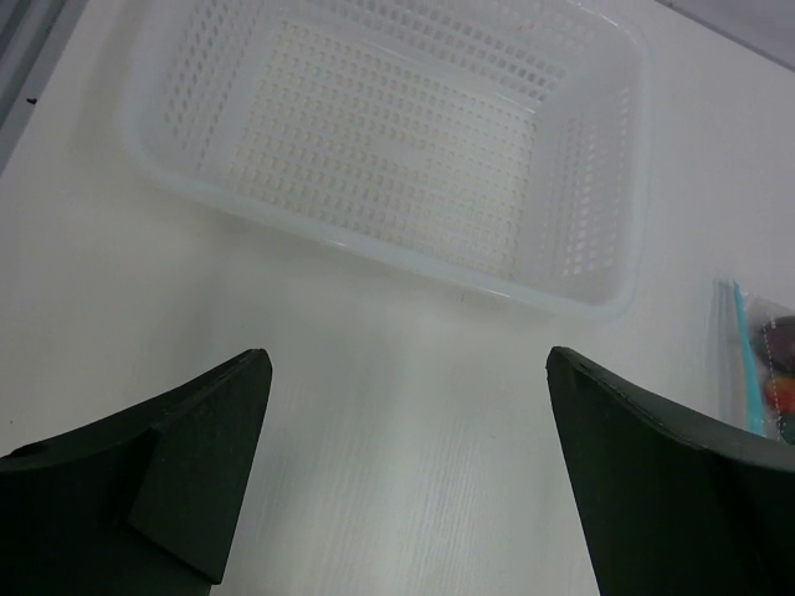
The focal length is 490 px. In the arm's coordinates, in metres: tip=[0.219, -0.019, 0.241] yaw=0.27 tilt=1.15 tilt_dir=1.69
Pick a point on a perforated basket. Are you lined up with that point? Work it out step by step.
Perforated basket: at (596, 186)
Where the gripper would land if it went straight down: (315, 398)
Gap right in the image ~ 0.208 m
Gap up in the image ~ 0.166 m
Image right, in the arm's axes = (cos(yaw), sin(yaw)) = (cos(0.27), sin(0.27)) = (0.964, 0.267)
Image up, in the arm's axes = (-sin(yaw), cos(yaw)) = (-0.267, 0.964)
Move = gap right * image right + gap up * image up = 0.208 * (0.964, 0.267) + 0.166 * (-0.267, 0.964) = (0.156, 0.216) m
Target = tip + move = (0.219, -0.019) + (0.156, 0.216) = (0.375, 0.197) m
Distance to move = sqrt(0.156**2 + 0.216**2) = 0.266 m
Lined up (within 0.02 m)? 0.266 >= 0.02, so no
